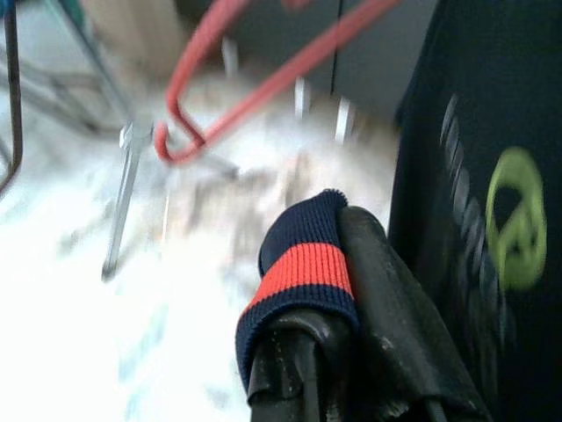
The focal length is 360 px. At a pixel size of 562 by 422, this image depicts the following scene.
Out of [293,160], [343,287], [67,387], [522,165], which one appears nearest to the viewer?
[343,287]

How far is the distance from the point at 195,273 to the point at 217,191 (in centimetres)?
29.1

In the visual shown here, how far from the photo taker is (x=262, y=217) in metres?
1.022

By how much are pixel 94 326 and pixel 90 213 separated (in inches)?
14.75

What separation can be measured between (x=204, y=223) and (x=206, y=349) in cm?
35.8

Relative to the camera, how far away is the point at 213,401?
0.725 meters

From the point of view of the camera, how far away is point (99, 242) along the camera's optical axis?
0.995 meters

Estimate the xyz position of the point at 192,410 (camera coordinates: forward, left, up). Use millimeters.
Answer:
(717, 179, -415)

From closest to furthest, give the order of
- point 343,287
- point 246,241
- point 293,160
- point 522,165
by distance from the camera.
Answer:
point 343,287 < point 522,165 < point 246,241 < point 293,160

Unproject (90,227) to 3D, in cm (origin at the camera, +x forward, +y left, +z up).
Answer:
(103.2, 55.8, -6.1)

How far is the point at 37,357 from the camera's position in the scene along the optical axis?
80.6 centimetres

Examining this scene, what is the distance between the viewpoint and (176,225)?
101.9 cm

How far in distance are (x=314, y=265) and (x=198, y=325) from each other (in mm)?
833

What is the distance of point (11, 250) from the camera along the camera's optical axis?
99.4cm

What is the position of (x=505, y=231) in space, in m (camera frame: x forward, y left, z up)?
(0.177, -0.114, -0.013)

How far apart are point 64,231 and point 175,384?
57.9cm

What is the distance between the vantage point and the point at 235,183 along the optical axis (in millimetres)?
1117

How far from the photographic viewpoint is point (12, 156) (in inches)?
36.25

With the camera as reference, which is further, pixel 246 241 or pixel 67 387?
pixel 246 241

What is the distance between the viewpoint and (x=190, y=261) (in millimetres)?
939

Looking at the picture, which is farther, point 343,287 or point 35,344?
point 35,344

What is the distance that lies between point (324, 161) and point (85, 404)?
897 millimetres

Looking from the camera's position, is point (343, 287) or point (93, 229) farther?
point (93, 229)
